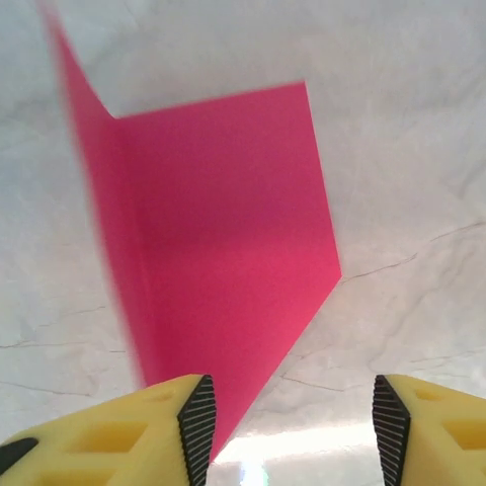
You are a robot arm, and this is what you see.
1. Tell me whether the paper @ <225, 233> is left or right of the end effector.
left
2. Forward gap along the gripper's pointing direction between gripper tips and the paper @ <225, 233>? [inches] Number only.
4.3
